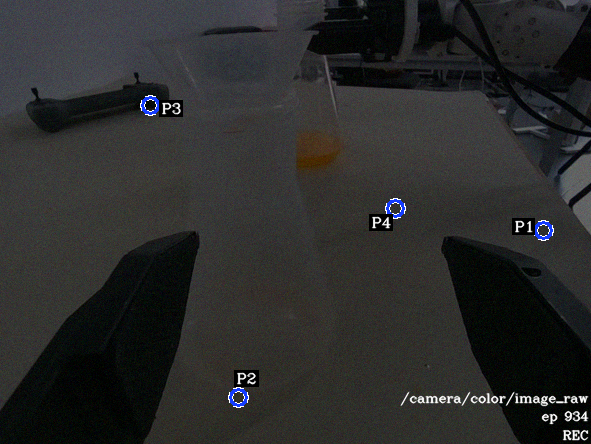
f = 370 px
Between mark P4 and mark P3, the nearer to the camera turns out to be mark P4.
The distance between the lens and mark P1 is 29.1 centimetres.
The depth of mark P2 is 17.1 centimetres.
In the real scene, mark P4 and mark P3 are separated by 53.0 centimetres, point to point.
